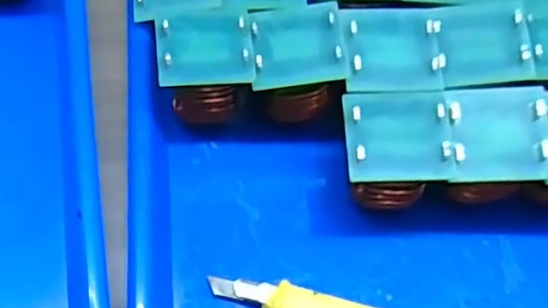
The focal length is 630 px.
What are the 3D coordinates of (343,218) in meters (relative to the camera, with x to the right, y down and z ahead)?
(0.033, 0.033, 0.323)

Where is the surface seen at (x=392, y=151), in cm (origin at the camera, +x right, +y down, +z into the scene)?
(5.2, 0.0, 29.7)

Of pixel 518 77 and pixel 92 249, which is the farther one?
pixel 518 77

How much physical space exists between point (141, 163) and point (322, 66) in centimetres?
10.0

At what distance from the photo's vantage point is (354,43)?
0.325 m

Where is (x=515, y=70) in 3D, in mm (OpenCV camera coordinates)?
(113, -38, 332)

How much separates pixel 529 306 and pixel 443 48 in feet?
0.430

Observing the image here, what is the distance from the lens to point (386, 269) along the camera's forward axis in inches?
12.31

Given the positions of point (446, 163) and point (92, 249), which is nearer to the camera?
point (92, 249)

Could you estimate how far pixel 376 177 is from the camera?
290 millimetres

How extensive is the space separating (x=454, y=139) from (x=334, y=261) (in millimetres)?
78

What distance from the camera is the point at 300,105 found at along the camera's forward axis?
1.091 ft

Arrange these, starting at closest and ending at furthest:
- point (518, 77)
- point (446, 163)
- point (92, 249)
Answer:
1. point (92, 249)
2. point (446, 163)
3. point (518, 77)

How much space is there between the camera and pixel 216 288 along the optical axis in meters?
0.290

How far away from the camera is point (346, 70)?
31.8cm

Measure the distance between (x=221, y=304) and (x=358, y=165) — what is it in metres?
0.089

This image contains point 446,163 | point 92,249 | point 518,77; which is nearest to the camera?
point 92,249

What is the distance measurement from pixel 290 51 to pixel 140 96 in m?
0.078

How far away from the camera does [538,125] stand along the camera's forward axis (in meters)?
0.314

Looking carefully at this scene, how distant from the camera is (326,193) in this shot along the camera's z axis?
0.328 metres

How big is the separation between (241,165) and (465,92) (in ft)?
0.367

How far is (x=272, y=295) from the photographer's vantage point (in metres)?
0.286
